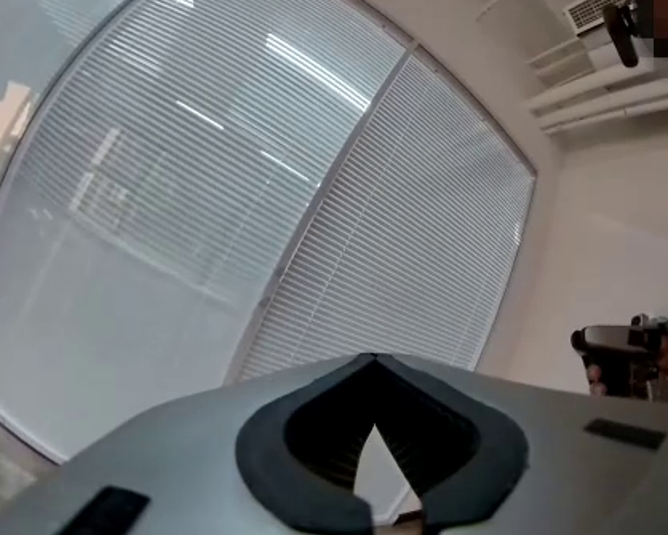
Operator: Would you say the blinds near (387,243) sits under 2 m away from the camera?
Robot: yes
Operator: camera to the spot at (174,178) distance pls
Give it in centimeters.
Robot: I'd say 68.4 cm.
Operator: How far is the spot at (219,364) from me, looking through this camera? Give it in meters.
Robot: It's 0.786 m away.
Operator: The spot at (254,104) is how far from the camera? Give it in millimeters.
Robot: It's 718 mm away.
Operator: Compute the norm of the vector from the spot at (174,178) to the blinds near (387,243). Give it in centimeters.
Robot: Roughly 78.1 cm.
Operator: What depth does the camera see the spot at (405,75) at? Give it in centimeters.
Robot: 85.4 cm from the camera.
